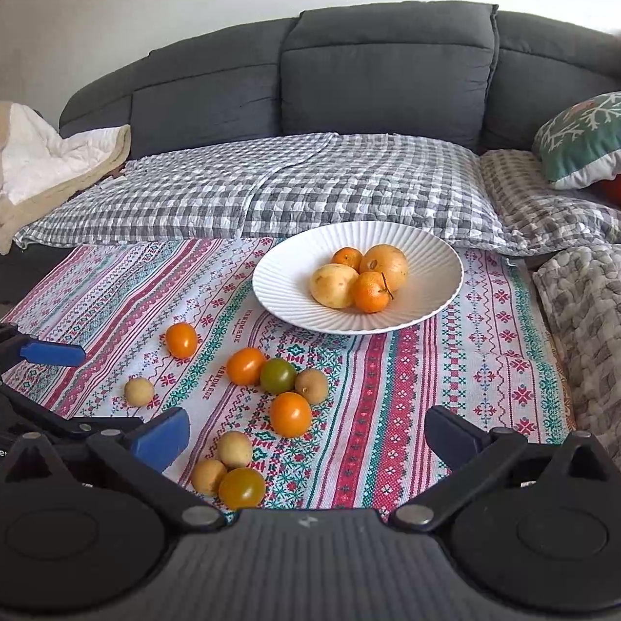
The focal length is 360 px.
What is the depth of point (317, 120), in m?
0.87
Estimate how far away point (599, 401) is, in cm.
21.3
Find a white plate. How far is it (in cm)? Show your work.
Location: (281, 276)
Endpoints: (253, 277), (462, 277)
Size in the image = 462 − 253 = 209 px
Actual size ≈ 20.8 cm
Distance = focal length × actual size ÷ size in the image = 360 × 20.8 ÷ 209 = 35.8 cm
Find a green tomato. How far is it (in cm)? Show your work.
Location: (278, 375)
Endpoints: (260, 372), (294, 380)
Size in the image = √((294 − 260)² + (380 − 372)²) = 35 px
Actual size ≈ 2.8 cm
Distance = focal length × actual size ÷ size in the image = 360 × 2.8 ÷ 35 = 28.8 cm
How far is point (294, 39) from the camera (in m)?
0.83
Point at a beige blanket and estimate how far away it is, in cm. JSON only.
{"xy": [40, 168], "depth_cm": 95.4}
